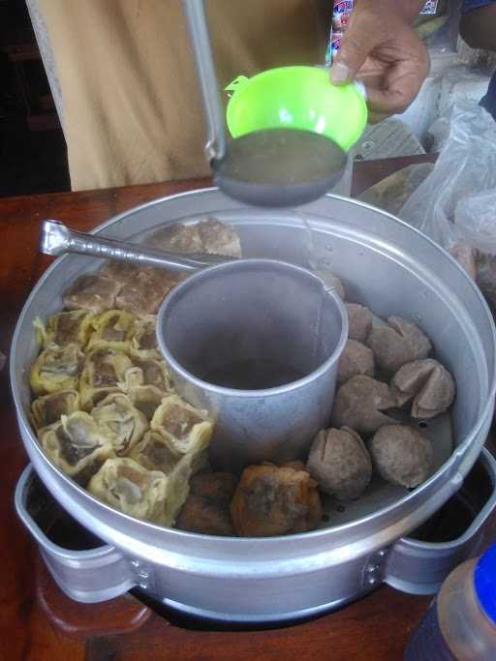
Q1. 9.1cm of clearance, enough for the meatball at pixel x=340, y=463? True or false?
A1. True

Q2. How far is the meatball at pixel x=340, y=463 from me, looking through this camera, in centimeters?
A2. Roughly 68.6cm

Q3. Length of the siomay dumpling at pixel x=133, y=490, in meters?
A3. Roughly 0.063m

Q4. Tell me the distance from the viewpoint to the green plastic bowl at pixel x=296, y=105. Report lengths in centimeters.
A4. Roughly 71.6cm

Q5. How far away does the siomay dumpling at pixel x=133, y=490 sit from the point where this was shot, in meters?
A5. Roughly 0.659m

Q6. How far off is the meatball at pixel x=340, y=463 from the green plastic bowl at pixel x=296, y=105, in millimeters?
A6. Roughly 276mm

